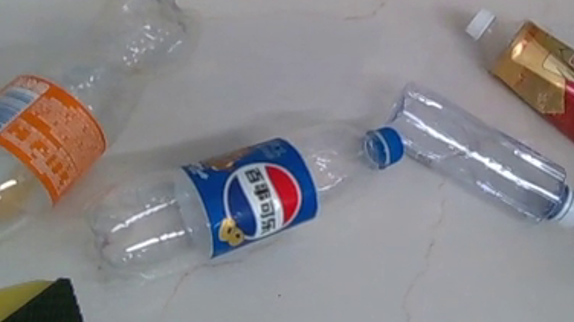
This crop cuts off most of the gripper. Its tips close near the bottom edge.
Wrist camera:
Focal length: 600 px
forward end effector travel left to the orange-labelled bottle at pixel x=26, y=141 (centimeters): 21.5
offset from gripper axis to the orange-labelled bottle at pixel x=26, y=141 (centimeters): 18.9 left / 9.9 down
